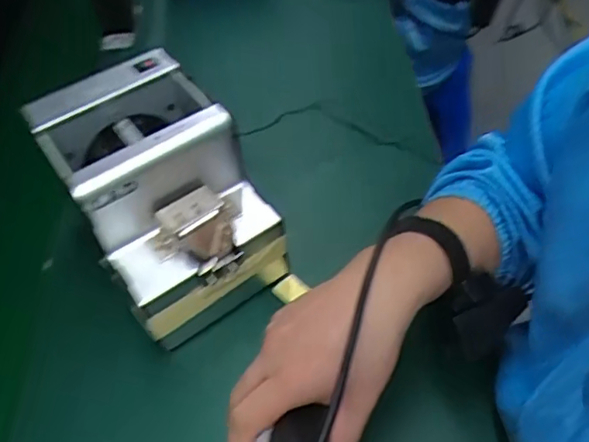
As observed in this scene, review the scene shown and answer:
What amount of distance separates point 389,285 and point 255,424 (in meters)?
0.12

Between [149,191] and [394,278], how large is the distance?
0.19 m

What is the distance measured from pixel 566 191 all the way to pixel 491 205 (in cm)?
7.6

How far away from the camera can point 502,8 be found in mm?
1008

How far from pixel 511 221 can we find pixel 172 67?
289 millimetres

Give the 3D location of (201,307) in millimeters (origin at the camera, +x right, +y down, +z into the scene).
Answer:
(-74, 69, 442)

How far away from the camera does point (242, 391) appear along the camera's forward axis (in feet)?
1.16

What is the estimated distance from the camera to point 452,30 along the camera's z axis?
3.120 ft

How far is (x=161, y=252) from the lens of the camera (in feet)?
1.37

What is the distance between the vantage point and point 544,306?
1.160ft

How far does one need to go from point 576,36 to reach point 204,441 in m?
1.21

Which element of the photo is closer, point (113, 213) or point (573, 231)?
point (573, 231)

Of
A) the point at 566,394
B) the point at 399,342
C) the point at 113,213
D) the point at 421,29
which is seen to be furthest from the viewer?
the point at 421,29

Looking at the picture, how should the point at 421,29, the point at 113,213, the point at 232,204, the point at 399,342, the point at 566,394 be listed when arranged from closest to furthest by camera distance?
the point at 566,394, the point at 399,342, the point at 113,213, the point at 232,204, the point at 421,29

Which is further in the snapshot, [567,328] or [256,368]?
[256,368]

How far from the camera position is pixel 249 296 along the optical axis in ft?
1.54

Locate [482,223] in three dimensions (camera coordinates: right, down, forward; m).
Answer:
(0.138, 0.002, 0.406)

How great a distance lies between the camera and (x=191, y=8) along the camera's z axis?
2.806ft

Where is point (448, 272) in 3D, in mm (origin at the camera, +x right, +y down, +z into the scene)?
(101, 34, 365)

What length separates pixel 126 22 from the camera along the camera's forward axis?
807 mm

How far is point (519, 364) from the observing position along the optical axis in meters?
0.36

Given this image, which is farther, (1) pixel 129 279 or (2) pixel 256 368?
(1) pixel 129 279

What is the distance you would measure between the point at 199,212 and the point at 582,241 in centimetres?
25.8
